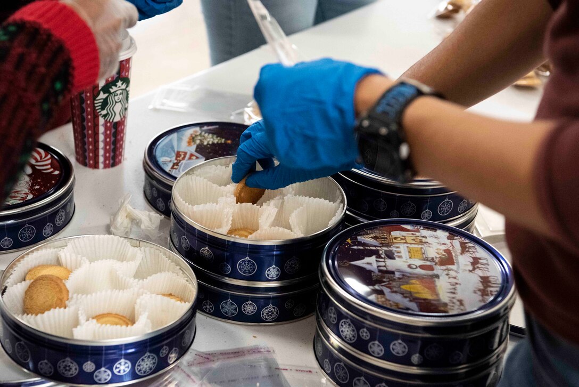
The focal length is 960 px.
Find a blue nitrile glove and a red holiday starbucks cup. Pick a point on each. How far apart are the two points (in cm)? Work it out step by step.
Blue nitrile glove: pixel (302, 123), depth ≈ 85.6 cm
Red holiday starbucks cup: pixel (103, 116), depth ≈ 122.9 cm
Gap across the image ≈ 25.3 cm
Depth gap = 122.9 − 85.6 = 37.3 cm
Distance = √(gap across the image² + depth gap²) = √(25.3² + 37.3²) = 45.1 cm
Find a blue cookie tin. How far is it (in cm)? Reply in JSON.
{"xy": [416, 294], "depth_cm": 95.0}
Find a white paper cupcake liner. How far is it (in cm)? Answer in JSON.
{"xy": [32, 263], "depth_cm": 100.1}
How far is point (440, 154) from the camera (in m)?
0.76
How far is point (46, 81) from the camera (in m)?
0.80
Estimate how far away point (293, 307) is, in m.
1.05
